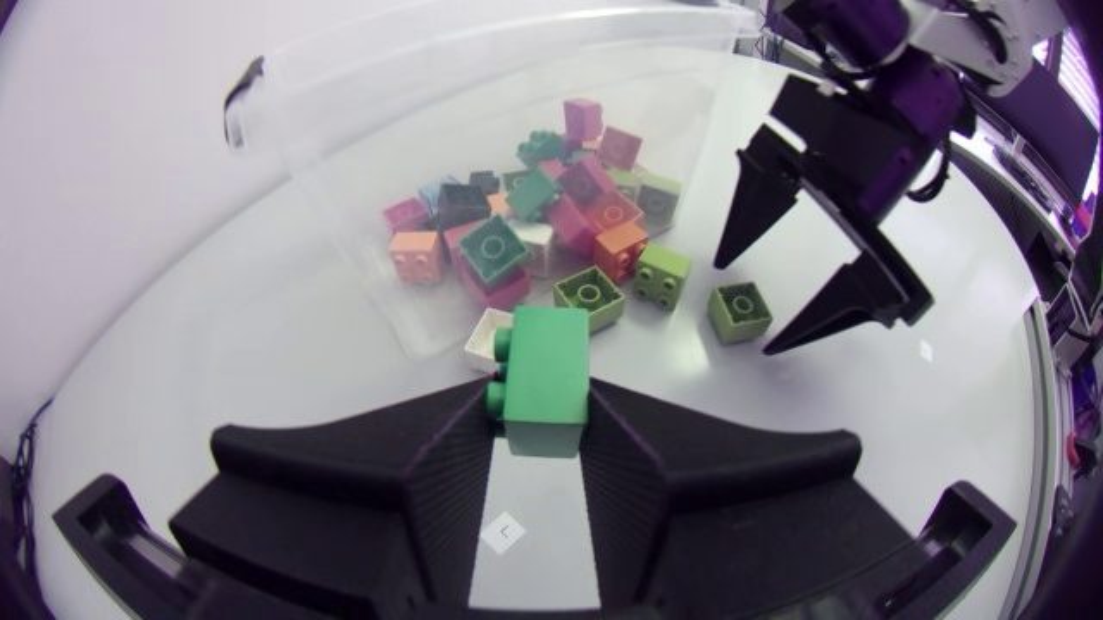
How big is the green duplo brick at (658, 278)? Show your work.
Actual size ≈ 3.4 cm
Edge pixels: (650, 300), (669, 250)
Size in pixels = √((669 − 650)² + (300 − 250)²) = 53 px
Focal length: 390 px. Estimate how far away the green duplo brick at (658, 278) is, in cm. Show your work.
Distance = focal length × actual size ÷ size in pixels = 390 × 3.4 ÷ 53 = 25.0 cm
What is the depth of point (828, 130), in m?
0.149
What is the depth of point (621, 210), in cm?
25.2
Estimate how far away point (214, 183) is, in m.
0.344
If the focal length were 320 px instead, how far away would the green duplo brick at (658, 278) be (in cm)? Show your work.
Distance = focal length × actual size ÷ size in pixels = 320 × 3.4 ÷ 53 = 20.5 cm
